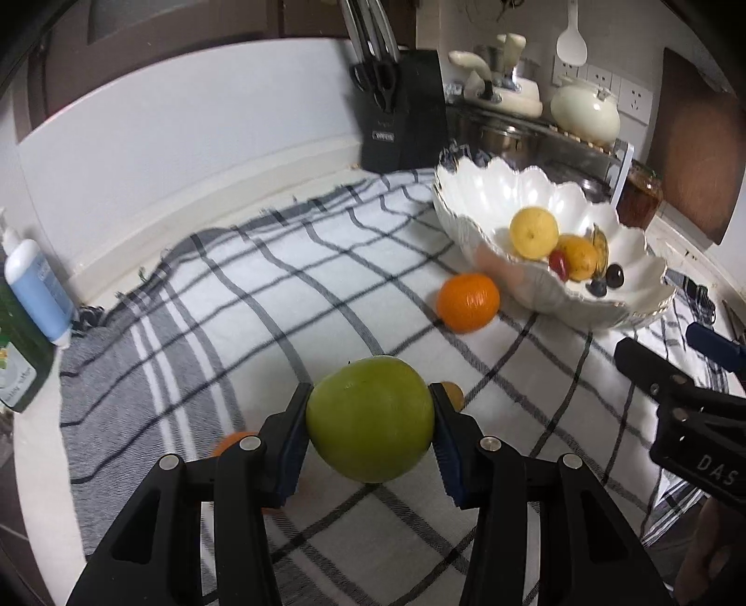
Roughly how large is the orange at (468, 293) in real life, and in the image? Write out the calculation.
Physical span ≈ 4.2 cm
Opposite edges: (468, 273), (468, 332)
Apparent span = 332 − 273 = 59 px
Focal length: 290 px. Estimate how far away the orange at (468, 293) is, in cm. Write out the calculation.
Depth = focal length × physical span / apparent span = 290 × 4.2 / 59 = 20.6 cm
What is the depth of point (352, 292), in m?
0.243
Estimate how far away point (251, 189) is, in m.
0.364
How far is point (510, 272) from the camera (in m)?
0.183
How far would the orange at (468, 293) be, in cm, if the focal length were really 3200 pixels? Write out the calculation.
Depth = focal length × physical span / apparent span = 3200 × 4.2 / 59 = 227.8 cm
